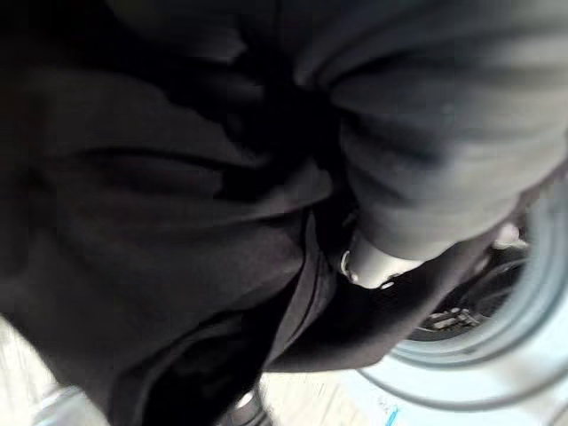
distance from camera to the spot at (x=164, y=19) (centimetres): 6.9
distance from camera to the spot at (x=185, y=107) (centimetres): 8.5
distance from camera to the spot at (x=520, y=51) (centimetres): 4.1
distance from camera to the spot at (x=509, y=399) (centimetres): 27.9
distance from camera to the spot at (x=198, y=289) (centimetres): 7.7
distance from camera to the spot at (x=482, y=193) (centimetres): 6.3
